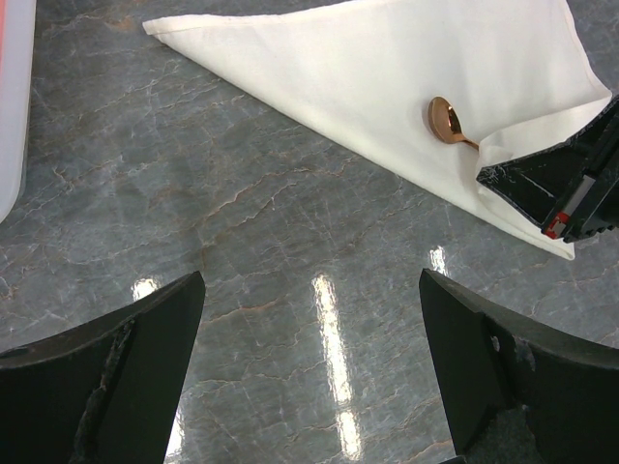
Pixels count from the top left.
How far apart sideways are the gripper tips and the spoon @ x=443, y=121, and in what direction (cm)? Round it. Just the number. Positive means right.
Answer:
13
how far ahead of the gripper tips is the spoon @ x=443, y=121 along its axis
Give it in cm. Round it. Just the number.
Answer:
24
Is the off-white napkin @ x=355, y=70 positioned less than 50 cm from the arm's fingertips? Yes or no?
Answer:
Yes
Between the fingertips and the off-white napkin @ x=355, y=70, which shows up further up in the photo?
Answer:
The off-white napkin @ x=355, y=70
